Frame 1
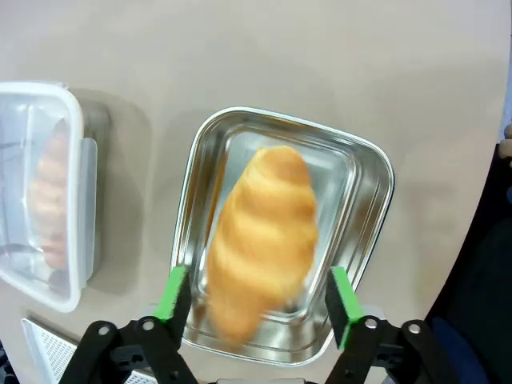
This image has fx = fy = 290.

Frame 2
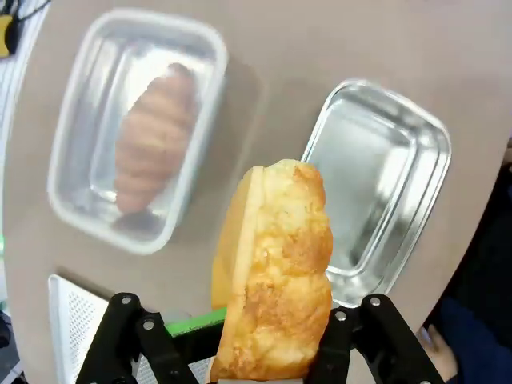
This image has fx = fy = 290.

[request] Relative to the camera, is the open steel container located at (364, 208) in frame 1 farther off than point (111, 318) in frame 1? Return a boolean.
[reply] False
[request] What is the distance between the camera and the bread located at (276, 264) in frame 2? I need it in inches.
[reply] The bread located at (276, 264) in frame 2 has a depth from the camera of 3.6 inches.
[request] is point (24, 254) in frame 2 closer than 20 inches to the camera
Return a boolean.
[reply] True
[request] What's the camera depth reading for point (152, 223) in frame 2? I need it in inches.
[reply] Relative to the camera, point (152, 223) in frame 2 sits at a depth of 10.3 inches.
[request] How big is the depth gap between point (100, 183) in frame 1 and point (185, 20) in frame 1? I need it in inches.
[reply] The offset in depth of point (100, 183) in frame 1 relative to point (185, 20) in frame 1 is 1.5 inches.
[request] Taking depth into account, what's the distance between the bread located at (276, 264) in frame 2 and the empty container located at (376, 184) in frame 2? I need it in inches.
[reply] The actual distance between the bread located at (276, 264) in frame 2 and the empty container located at (376, 184) in frame 2 is close to 8.8 inches.
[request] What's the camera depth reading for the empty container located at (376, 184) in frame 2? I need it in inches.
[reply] The empty container located at (376, 184) in frame 2 is at a depth of 11.0 inches.
